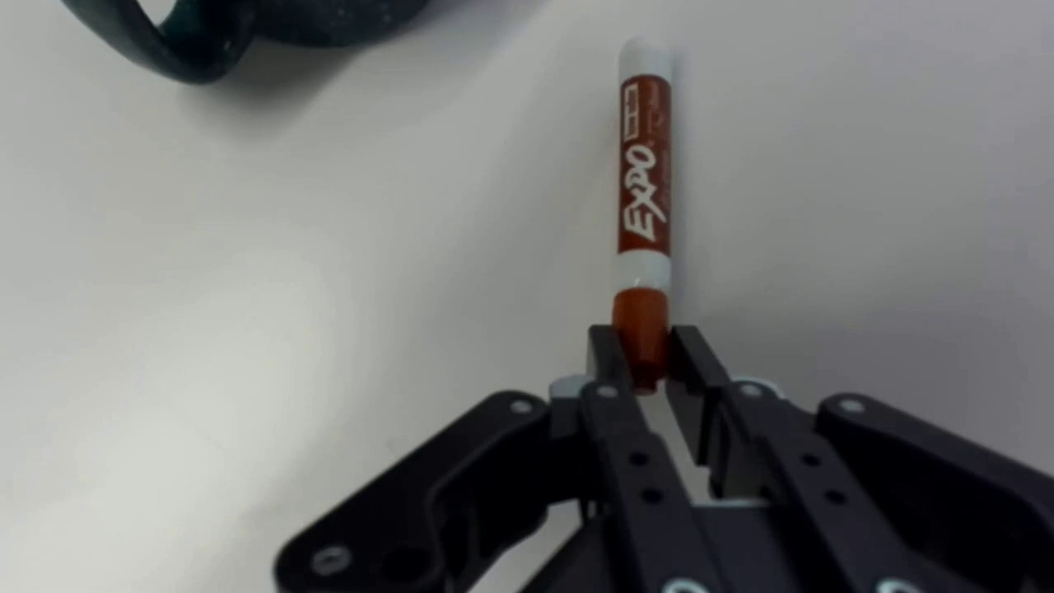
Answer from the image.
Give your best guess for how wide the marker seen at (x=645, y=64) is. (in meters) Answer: 0.015 m
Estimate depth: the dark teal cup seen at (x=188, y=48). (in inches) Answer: 7.1 in
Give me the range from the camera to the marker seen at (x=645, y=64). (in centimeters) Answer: 19.9 cm
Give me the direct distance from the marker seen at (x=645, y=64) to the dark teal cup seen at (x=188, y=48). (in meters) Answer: 0.142 m
